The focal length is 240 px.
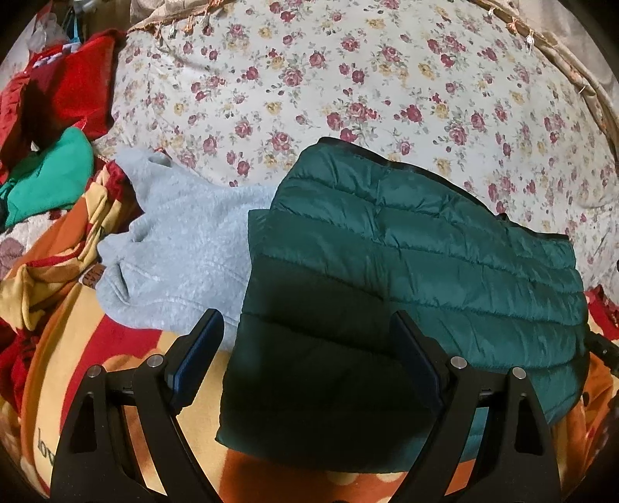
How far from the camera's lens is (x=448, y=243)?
0.165m

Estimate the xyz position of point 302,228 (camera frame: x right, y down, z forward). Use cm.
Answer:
(-0.3, -1.8, 17.5)

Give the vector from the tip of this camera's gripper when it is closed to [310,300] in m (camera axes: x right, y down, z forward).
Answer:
(0.003, -0.007, 0.012)

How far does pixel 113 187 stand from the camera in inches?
9.91

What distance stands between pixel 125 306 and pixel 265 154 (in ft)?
0.844

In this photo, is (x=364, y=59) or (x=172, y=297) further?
(x=364, y=59)

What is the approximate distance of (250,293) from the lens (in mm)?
149

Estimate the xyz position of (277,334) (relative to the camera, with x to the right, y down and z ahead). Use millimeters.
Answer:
(-17, 46, 130)

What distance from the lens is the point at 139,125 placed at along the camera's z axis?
0.320 m

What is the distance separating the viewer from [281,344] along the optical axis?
0.126m

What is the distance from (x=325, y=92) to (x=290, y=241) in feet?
0.828

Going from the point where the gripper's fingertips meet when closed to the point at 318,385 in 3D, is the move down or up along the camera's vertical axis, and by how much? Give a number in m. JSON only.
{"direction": "down", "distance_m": 0.034}

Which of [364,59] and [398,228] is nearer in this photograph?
[398,228]

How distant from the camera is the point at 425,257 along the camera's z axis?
0.159 meters

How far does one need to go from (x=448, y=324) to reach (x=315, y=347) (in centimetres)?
8.5

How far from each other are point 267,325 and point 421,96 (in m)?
0.345

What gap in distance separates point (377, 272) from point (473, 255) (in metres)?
0.087

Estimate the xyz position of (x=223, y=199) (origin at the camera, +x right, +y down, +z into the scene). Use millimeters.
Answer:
(-98, -64, 266)

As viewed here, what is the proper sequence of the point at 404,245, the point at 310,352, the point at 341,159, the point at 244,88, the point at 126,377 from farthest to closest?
the point at 244,88 > the point at 341,159 > the point at 404,245 > the point at 310,352 > the point at 126,377

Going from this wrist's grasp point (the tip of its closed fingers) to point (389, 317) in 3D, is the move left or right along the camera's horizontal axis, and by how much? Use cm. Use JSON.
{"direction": "right", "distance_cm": 5.1}

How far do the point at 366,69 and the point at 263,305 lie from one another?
33.3cm

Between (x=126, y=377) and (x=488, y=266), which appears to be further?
(x=488, y=266)

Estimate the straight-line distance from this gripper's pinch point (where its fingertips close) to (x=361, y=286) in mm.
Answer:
43

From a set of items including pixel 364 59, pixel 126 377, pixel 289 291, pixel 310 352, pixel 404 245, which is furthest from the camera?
pixel 364 59

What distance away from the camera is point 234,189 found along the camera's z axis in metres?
0.271

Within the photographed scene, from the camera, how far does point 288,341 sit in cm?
12.7

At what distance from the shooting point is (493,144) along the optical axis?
254 millimetres
